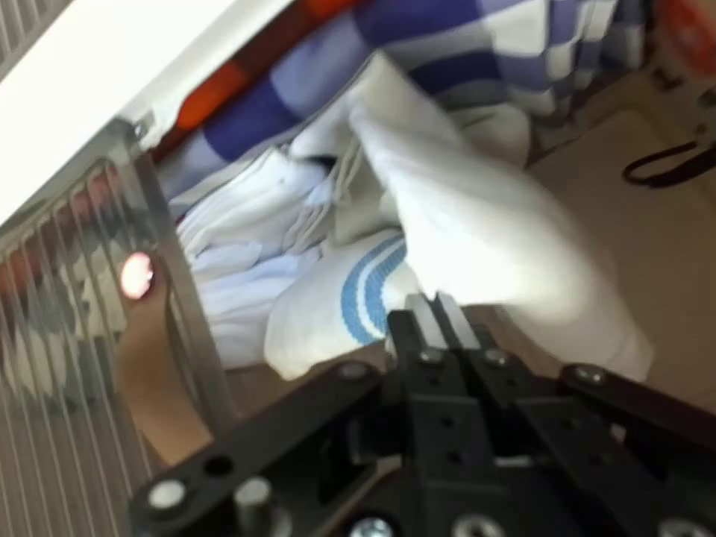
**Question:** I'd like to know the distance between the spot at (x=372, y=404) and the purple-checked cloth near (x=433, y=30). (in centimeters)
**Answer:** Just about 16.1 centimeters.

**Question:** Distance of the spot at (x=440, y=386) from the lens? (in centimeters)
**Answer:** Around 11.6 centimeters.

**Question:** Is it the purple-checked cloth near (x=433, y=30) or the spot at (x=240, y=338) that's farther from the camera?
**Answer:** That's the spot at (x=240, y=338).

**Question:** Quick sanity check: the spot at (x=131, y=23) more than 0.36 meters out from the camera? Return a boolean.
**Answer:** False

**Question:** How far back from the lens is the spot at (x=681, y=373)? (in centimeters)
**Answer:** It's 37.0 centimeters away.

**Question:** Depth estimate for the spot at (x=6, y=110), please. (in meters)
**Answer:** It's about 0.227 meters away.

